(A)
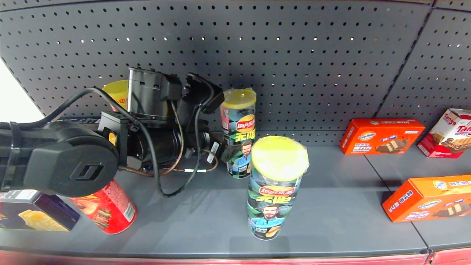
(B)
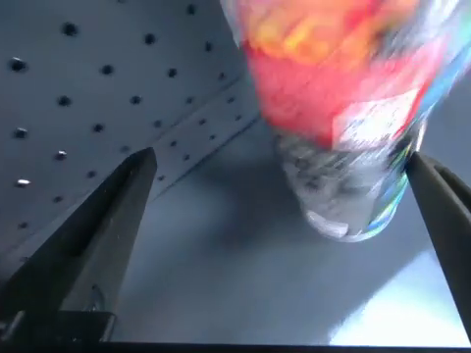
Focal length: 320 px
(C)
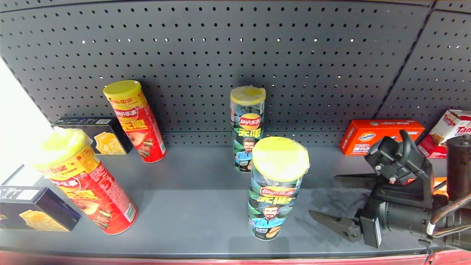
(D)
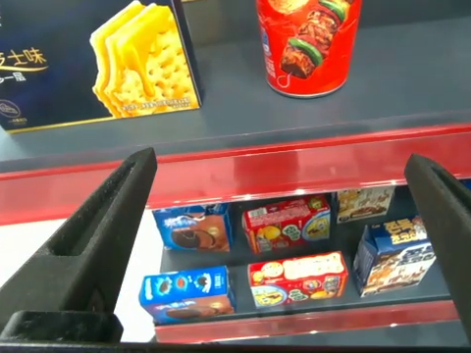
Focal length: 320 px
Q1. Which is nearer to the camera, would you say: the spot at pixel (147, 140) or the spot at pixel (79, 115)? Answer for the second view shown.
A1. the spot at pixel (79, 115)

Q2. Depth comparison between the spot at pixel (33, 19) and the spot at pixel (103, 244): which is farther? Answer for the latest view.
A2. the spot at pixel (33, 19)

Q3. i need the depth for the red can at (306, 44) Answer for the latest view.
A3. around 21.2 centimetres

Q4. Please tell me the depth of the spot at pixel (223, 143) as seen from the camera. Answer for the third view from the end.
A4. around 25.7 centimetres

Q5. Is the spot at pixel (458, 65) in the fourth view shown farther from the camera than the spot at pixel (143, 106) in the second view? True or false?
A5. true

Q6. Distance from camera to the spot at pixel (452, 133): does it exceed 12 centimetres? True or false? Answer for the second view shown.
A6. true

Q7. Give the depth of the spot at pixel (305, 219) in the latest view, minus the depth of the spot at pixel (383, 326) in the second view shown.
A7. 33.4 centimetres

